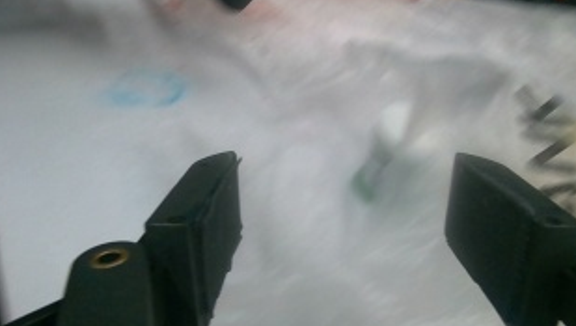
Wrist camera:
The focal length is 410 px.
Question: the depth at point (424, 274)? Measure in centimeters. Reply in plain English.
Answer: From the lens, point (424, 274) is about 22.5 cm away.

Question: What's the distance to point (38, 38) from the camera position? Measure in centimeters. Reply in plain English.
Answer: The camera is separated from point (38, 38) by 32.5 cm.

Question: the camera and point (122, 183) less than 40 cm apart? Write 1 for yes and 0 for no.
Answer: 1

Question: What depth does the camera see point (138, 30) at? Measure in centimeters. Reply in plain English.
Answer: Point (138, 30) lies at roughly 35.4 cm from the camera.

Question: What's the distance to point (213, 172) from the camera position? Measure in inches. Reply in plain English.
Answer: The distance between the lens and point (213, 172) is 3.7 in.

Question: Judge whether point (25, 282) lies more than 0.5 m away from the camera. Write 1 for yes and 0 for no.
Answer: 0

